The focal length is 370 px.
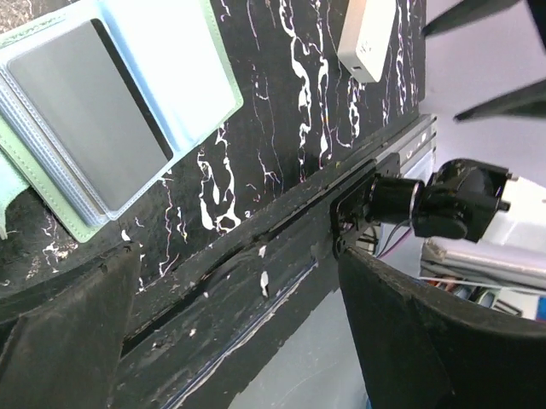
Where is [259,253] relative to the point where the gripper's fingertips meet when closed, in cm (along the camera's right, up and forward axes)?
(0.2, -2.6, 19.2)

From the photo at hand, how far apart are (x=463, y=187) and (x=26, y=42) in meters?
0.415

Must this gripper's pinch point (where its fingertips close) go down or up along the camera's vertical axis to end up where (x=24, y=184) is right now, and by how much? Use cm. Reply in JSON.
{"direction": "up", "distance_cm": 2.9}

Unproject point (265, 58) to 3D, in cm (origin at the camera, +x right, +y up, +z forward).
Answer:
(-0.6, 12.0, 30.5)

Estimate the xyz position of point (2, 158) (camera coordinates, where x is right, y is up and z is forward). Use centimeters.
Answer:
(-12.6, 2.2, 16.0)

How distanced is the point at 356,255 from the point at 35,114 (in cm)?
15.1

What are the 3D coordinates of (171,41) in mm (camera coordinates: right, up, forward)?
(-61, 98, 217)

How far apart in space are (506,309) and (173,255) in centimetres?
70.3

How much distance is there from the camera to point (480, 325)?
7.1cm

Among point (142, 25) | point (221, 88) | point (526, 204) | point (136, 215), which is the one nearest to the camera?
point (142, 25)

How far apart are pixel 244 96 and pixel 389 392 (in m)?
0.238

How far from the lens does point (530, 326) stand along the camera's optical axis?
0.232 feet

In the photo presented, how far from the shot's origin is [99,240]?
0.207 m

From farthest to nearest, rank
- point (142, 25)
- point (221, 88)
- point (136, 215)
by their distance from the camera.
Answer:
1. point (221, 88)
2. point (136, 215)
3. point (142, 25)

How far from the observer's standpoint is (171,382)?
26.9 cm

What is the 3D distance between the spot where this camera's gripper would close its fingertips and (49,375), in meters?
0.081

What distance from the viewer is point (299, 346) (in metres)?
0.416

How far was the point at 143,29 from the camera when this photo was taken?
201mm

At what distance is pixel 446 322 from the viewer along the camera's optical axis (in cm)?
7.6

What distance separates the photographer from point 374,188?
0.488 m

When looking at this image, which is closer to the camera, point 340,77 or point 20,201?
point 20,201

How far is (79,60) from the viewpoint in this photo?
172mm

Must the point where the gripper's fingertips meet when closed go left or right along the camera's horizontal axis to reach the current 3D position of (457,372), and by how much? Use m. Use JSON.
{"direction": "right", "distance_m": 0.049}

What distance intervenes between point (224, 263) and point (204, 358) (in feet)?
0.257

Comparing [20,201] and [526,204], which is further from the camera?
[526,204]

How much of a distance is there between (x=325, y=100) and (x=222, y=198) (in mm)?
174
